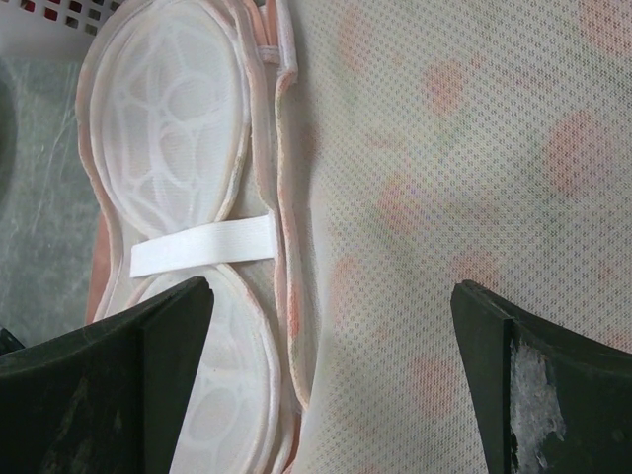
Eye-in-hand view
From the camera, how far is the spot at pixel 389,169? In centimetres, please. 19.0 cm
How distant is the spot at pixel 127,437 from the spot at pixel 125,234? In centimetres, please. 23.8 cm
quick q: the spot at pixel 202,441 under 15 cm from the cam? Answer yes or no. no
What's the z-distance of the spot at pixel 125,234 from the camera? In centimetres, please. 31.1 cm
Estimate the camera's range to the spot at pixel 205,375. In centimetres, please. 27.1 cm
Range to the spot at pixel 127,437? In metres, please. 0.096 m
